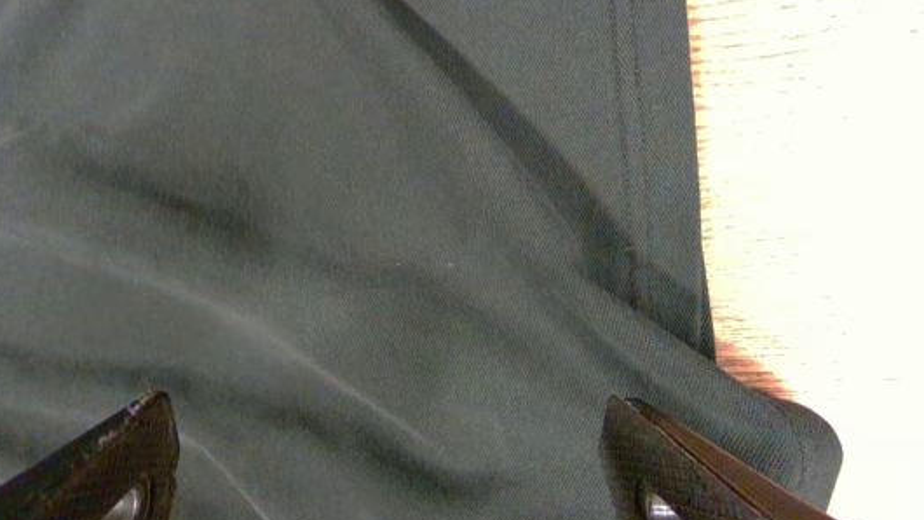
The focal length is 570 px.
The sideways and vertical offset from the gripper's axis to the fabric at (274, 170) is 1.8 inches to the left and 0.1 inches up.
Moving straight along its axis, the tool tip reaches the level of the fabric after 4.5 inches.
